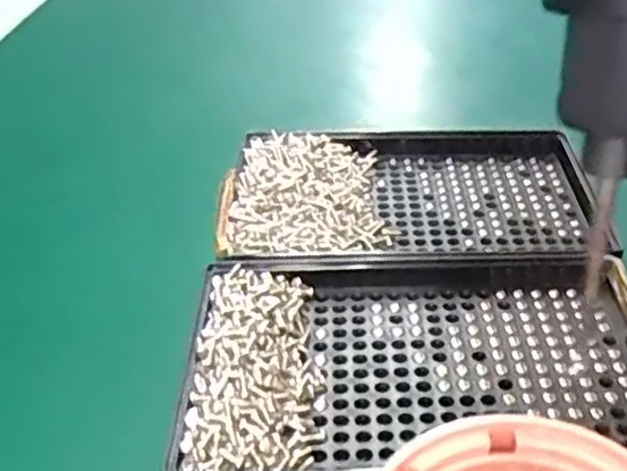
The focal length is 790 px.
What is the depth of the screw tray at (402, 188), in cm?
30.1
